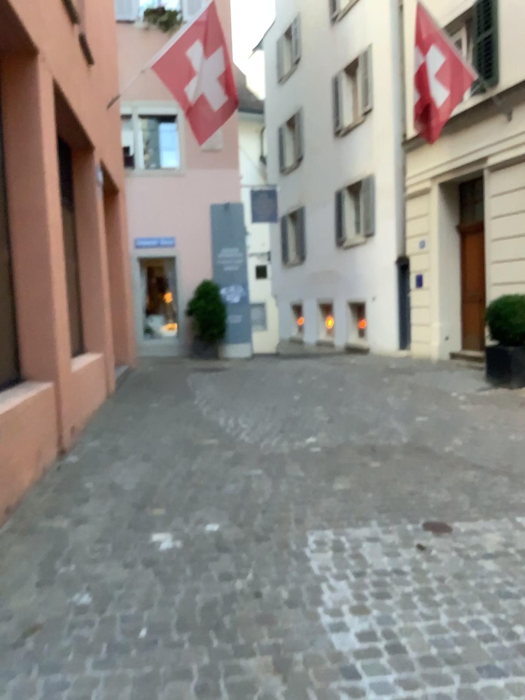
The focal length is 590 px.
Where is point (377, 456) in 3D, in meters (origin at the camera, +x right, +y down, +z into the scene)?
(0.97, 0.95, 4.89)

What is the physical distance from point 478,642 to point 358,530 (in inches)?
44.3

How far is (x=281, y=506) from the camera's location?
3.72 metres

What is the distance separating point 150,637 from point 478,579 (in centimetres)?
160

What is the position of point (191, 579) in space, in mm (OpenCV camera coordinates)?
(-325, 1102, 2719)

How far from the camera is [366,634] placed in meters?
2.33

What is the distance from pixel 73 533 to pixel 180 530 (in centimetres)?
58

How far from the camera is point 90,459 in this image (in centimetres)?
458

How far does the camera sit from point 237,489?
3.99 metres

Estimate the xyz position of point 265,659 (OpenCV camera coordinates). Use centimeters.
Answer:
(1, 116, 215)

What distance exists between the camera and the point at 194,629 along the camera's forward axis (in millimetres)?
2314

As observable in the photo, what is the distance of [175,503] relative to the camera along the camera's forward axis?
370 centimetres

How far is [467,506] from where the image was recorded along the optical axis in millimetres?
3861

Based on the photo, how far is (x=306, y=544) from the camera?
317 cm

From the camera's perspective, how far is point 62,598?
2525 mm
